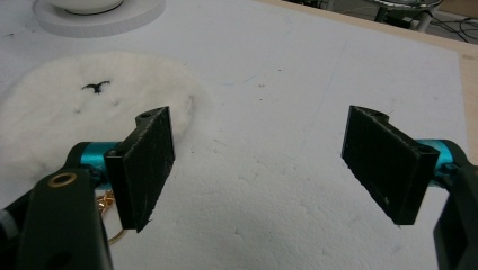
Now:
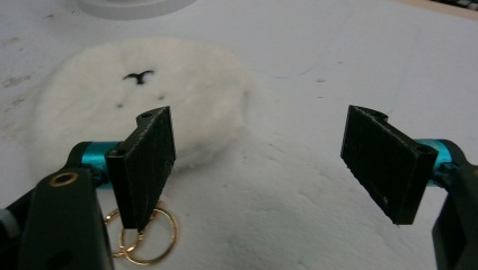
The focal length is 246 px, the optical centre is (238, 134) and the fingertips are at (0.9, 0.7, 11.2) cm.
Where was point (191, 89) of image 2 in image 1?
[143, 95]
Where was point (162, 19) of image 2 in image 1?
[120, 37]
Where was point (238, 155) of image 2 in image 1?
[187, 150]
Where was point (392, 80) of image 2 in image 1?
[323, 84]
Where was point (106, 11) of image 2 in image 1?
[67, 30]
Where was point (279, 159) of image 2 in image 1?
[222, 151]
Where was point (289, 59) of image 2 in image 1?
[234, 68]
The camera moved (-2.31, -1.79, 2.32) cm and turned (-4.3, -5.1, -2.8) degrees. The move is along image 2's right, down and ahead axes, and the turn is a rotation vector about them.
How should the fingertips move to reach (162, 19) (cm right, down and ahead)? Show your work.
In image 1: (120, 37)
Lens distortion: small, but the shift is too small to rely on once the turn is undone
Depth by eye ≈ 27.5 cm
Right of the camera = (x - centre x) · depth / focal length = (162 - 238) · 27.5 / 246 = -8.5 cm
Down from the camera = (y - centre y) · depth / focal length = (19 - 134) · 27.5 / 246 = -12.9 cm
Offset = (right, down, depth) - fingertips = (-8.5, -12.9, 27.5) - (0.9, 0.7, 11.2) = (-9.4, -13.6, 16.3) cm
Would the fingertips close on that exact spot? no
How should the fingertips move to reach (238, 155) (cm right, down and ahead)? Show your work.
In image 1: (187, 150)
Lens distortion: small
Without the rotation = (187, 150) rotated by (4.3, 5.1, 2.8) degrees = (209, 129)
Shift in x = 209 - 238 = -29 px
Pixels from centre = 209 - 238 = -29 px
Depth = (focal length · move right - pixels from centre · move ahead) / shift = (246 · (-2.31) - (-29) · 2.32) / (-29) = (-568.26 - (-67.28)) / (-29) = -500.98 / (-29) = 17.3 cm
Right of the camera = (x - centre x) · depth / focal length = (238 - 238) · 17.3 / 246 = 0.0 cm
Down from the camera = (y - centre y) · depth / focal length = (155 - 134) · 17.3 / 246 = 1.5 cm
Offset = (right, down, depth) - fingertips = (0.0, 1.5, 17.3) - (0.9, 0.7, 11.2) = (-0.9, 0.8, 6.1) cm
Would the fingertips close on that exact spot? no
